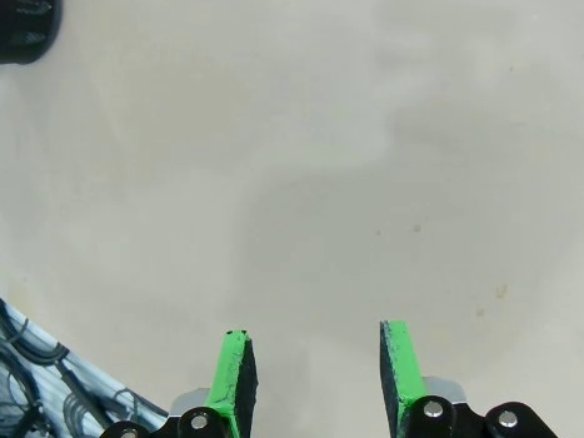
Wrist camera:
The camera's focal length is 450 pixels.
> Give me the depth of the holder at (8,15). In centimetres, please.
25.3 cm
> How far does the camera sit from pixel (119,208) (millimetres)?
349 mm
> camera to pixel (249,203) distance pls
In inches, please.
12.6 in
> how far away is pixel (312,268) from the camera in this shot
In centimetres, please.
32.7 cm
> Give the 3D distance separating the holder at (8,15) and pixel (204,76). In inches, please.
6.1 in
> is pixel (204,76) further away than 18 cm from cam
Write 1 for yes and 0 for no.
1
